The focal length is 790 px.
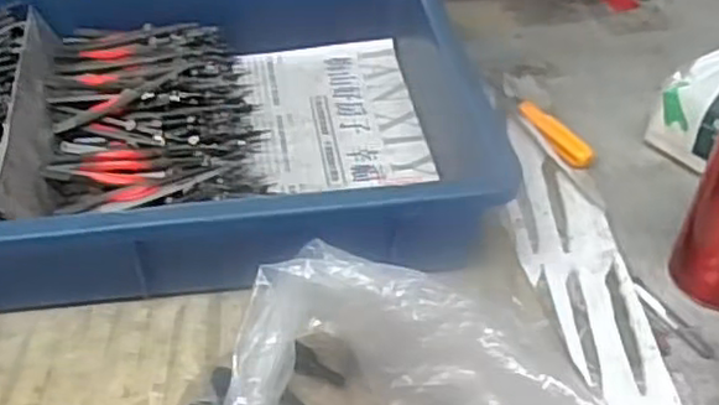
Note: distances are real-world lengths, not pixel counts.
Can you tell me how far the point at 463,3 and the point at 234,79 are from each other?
22.0 cm

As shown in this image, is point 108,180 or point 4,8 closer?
point 108,180

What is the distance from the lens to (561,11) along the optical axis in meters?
0.74

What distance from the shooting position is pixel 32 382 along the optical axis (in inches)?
16.52

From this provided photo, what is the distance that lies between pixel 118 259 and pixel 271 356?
12.9 centimetres

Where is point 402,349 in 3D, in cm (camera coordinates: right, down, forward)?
(1.9, 7.0, 37.4)

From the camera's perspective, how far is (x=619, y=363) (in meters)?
0.45

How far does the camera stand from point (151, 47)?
0.58 meters

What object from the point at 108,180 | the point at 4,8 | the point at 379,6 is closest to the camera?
the point at 108,180

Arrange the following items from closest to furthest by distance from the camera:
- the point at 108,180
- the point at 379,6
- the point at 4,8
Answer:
the point at 108,180, the point at 4,8, the point at 379,6

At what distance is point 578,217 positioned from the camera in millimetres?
525

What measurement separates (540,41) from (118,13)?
348 millimetres

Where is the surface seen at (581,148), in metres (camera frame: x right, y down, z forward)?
(0.148, -0.035, 0.577)

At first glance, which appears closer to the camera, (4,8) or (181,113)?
(181,113)

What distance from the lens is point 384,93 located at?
0.63m

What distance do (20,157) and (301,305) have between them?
20.9cm

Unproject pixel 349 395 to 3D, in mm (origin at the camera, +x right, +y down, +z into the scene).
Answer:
(-6, 104, 421)

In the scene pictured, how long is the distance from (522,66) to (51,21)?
37.4cm

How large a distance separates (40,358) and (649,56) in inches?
20.57

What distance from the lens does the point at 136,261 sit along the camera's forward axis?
431mm

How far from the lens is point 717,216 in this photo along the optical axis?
466 mm

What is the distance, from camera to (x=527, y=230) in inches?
20.45

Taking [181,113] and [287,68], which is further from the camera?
[287,68]
